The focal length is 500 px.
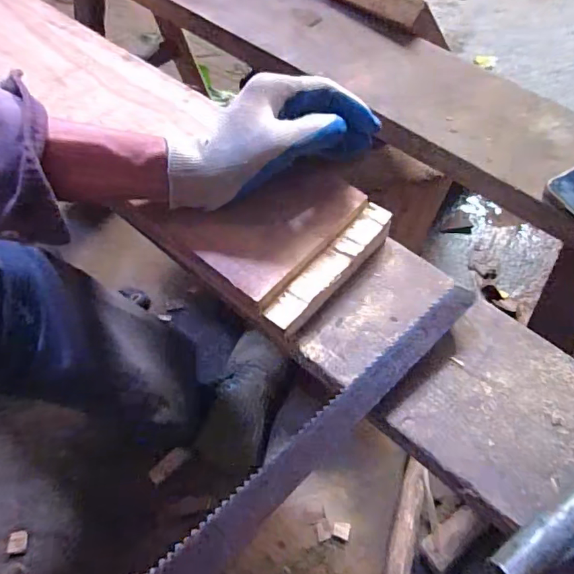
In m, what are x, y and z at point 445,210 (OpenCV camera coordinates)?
(0.351, -0.168, 1.058)

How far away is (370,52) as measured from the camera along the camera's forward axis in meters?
0.563

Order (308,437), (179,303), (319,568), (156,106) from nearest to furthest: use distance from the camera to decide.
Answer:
(156,106)
(319,568)
(308,437)
(179,303)

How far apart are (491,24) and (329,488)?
1472 mm

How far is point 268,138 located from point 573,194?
29.5cm

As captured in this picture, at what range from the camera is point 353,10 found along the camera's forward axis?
600mm

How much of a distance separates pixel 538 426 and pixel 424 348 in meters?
0.093

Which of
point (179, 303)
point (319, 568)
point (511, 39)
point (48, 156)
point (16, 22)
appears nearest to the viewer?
point (48, 156)

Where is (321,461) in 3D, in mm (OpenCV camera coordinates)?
(57, 268, 789)

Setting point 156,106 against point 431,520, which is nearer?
point 156,106

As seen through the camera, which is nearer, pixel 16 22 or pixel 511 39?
pixel 16 22

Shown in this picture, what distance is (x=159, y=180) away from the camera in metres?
0.352

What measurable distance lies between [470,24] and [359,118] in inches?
56.42

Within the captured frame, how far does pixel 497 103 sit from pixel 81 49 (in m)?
0.436

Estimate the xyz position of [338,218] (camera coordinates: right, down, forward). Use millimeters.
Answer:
(41, -55, 387)

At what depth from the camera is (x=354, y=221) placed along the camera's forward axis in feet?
1.317

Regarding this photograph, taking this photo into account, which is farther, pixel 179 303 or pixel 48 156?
pixel 179 303

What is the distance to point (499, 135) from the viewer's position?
0.482 meters

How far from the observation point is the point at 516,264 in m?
0.982

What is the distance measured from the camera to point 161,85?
47.6 centimetres

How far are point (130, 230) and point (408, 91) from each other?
2.288ft

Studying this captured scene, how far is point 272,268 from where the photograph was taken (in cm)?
36.3

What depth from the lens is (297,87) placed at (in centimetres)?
35.6
